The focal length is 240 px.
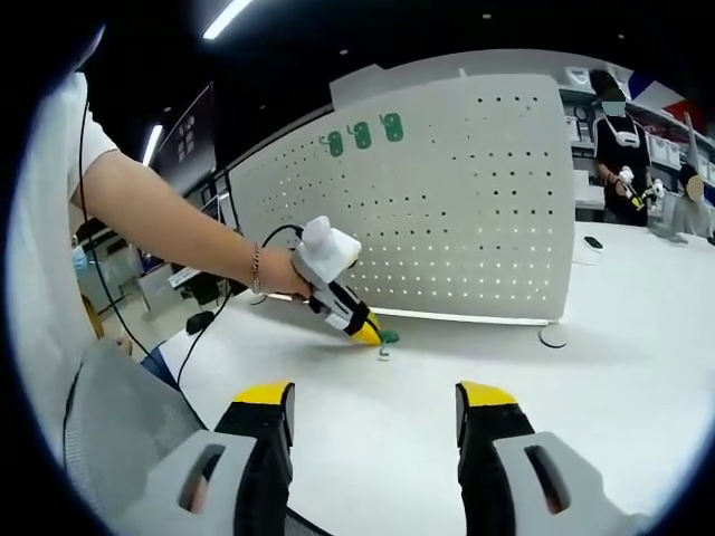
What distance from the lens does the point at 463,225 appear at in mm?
311

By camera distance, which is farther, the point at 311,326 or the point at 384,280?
the point at 311,326

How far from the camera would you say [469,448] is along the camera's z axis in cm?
6.4

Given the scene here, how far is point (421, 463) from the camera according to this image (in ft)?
0.554

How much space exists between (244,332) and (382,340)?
32.1cm

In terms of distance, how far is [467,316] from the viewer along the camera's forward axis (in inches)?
14.37

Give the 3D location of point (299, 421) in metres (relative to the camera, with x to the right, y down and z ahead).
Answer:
(-0.087, 0.181, 0.240)

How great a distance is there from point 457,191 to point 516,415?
0.290 meters

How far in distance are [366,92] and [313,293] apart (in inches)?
117.99

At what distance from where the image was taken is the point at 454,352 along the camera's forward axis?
12.19 inches

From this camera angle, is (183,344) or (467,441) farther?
(183,344)

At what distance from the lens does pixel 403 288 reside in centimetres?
40.4

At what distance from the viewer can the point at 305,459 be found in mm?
188

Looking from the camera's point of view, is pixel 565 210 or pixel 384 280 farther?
pixel 384 280

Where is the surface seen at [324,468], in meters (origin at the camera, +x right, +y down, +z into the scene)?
(-0.047, 0.197, 0.177)

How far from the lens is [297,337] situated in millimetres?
420

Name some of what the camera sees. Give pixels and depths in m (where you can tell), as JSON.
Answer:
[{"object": "green hook", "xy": [388, 337], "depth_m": 0.364}, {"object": "person", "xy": [618, 145]}, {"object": "pegboard", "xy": [447, 201], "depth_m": 0.308}]

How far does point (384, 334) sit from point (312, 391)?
0.146 meters
